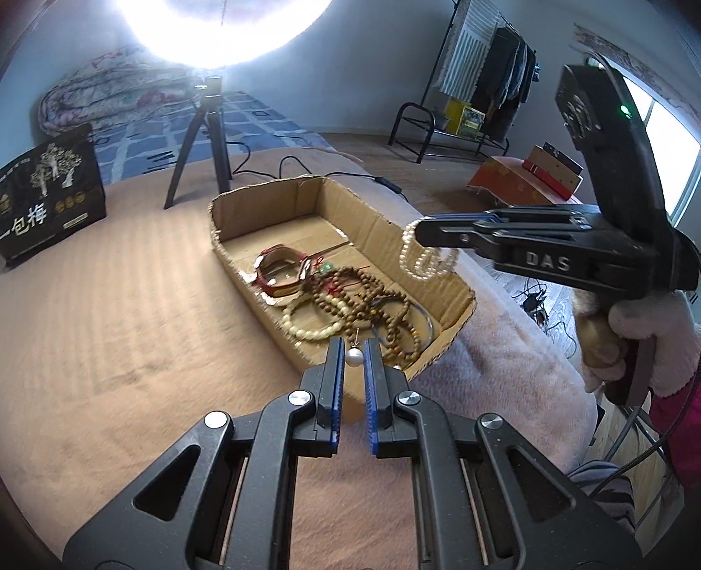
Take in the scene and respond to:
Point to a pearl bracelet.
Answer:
[423, 259]

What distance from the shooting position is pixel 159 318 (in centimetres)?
21.3

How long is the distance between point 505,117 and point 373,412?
8.650 ft

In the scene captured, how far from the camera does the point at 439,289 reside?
28.3 cm

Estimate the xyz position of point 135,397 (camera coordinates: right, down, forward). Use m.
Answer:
(-0.183, 0.102, 0.156)

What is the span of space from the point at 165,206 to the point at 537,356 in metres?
0.582

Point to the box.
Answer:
(455, 316)

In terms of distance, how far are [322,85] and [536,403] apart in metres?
1.912

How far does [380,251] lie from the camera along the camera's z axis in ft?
1.069

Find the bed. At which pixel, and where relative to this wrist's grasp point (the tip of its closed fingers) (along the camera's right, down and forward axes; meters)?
(131, 307), offset (-0.229, -0.004, 0.079)

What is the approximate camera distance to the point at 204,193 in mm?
372

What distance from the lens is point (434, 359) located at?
183 mm

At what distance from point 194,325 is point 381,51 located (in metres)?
2.074

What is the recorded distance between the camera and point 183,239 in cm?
29.4

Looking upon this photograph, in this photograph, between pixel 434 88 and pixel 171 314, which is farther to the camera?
pixel 434 88

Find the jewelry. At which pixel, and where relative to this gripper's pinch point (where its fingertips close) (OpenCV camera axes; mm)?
(350, 293), offset (-1, -17, 161)

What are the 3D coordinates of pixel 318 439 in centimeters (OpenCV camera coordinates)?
(-1.0, 4.6, 6.6)

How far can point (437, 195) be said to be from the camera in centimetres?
139.4

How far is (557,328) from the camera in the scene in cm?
87.3

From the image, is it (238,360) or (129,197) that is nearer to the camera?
(238,360)

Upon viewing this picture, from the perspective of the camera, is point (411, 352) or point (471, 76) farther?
point (471, 76)

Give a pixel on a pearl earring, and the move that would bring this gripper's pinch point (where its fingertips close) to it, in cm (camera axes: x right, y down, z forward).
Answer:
(352, 358), offset (0.1, 0.2, -1.0)
